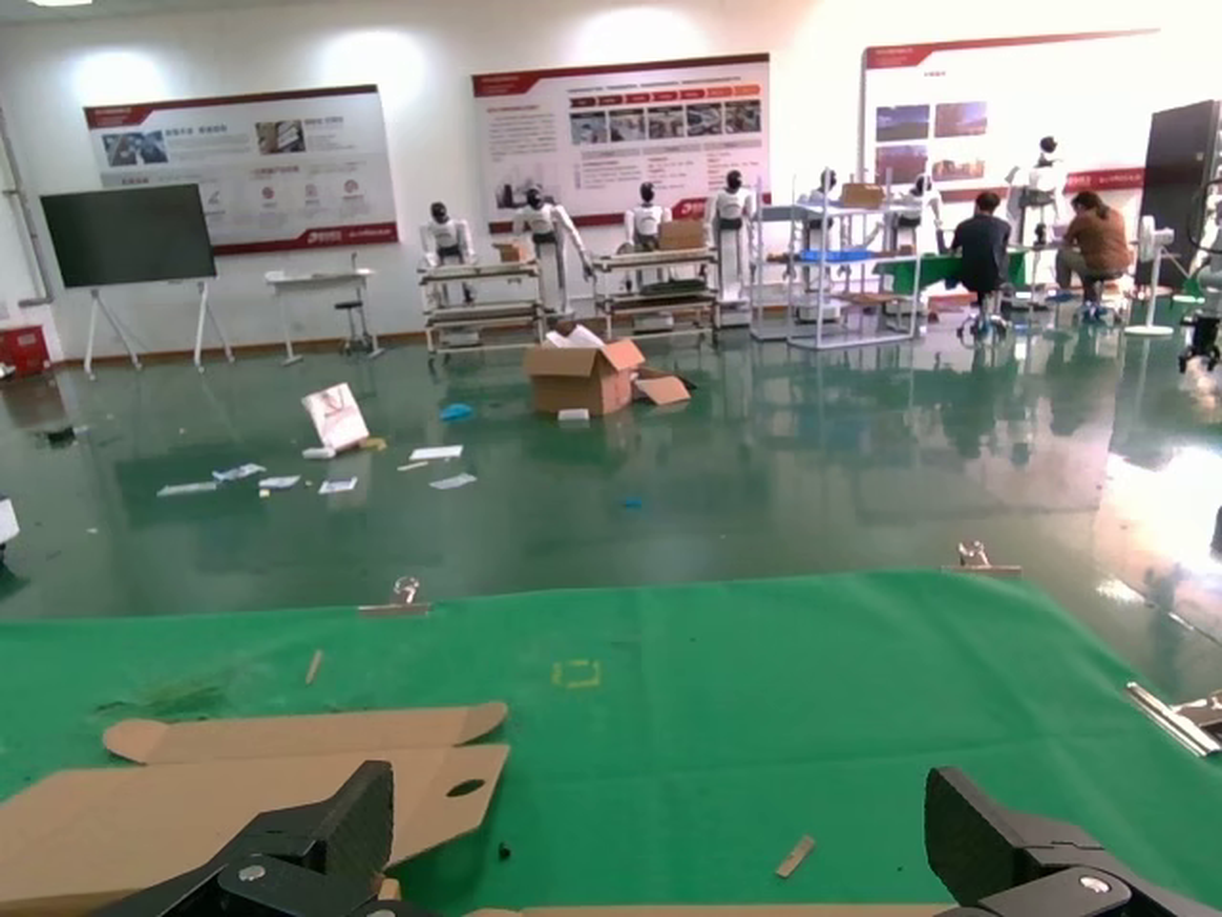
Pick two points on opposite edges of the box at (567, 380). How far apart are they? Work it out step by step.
Physical size ≈ 60.2 cm
Opposite edges: (532, 382), (631, 377)
Apparent size = sqrt((631 - 532)^2 + (382 - 377)^2) = 99 px
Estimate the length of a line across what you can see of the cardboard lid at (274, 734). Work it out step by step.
Physical size ≈ 30.1 cm
Opposite edges: (104, 743), (498, 724)
Apparent size = sqrt((498 - 104)^2 + (743 - 724)^2) = 394 px
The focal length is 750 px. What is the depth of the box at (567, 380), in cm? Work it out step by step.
Distance from the camera = focal length * physical size / apparent size = 750 * 60.2 / 99 = 456.1 cm
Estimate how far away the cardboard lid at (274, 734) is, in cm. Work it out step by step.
Distance from the camera = focal length * physical size / apparent size = 750 * 30.1 / 394 = 57.3 cm
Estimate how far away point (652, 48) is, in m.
6.11
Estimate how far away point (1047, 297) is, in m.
6.24
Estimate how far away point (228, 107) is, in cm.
608.7
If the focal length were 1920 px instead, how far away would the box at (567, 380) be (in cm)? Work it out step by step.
Distance from the camera = focal length * physical size / apparent size = 1920 * 60.2 / 99 = 1167.5 cm
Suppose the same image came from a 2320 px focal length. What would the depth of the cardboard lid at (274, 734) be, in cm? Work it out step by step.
Distance from the camera = focal length * physical size / apparent size = 2320 * 30.1 / 394 = 177.2 cm
